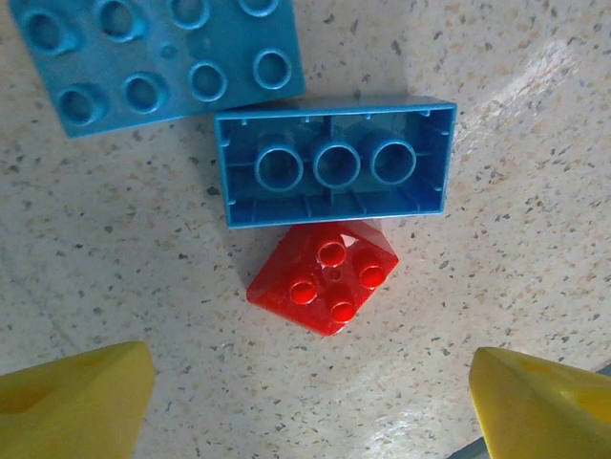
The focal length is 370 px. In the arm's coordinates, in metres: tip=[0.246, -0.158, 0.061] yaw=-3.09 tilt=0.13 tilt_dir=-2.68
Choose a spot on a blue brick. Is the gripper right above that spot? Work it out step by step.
Blue brick: pixel (121, 62)
Where the gripper would land: (300, 300)
Offset right in the image ~ -0.042 m
Offset up in the image ~ 0.070 m
Image right, in the arm's axes = (cos(yaw), sin(yaw)) = (cos(-3.09), sin(-3.09)) = (-0.999, -0.052)
Image up, in the arm's axes = (-sin(yaw), cos(yaw)) = (0.052, -0.999)
Move = offset right * image right + offset up * image up = -0.042 * (-0.999, -0.052) + 0.070 * (0.052, -0.999) = (0.046, -0.068) m
Target = tip + move = (0.246, -0.158) + (0.046, -0.068) = (0.292, -0.226) m
Length of the move = sqrt(0.046**2 + (-0.068)**2) = 0.082 m
Lined up (within 0.02 m)? 0.082 >= 0.02, so no
